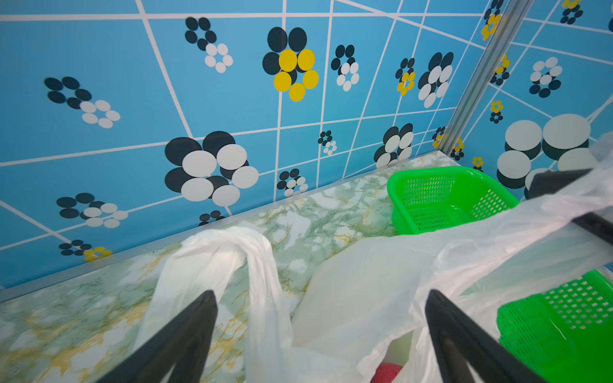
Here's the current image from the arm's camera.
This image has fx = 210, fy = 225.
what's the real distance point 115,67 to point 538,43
835 millimetres.
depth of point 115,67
270 millimetres.
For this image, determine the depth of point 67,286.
347 millimetres.
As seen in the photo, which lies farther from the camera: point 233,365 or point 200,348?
Point 233,365.
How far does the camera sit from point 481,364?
60 millimetres.
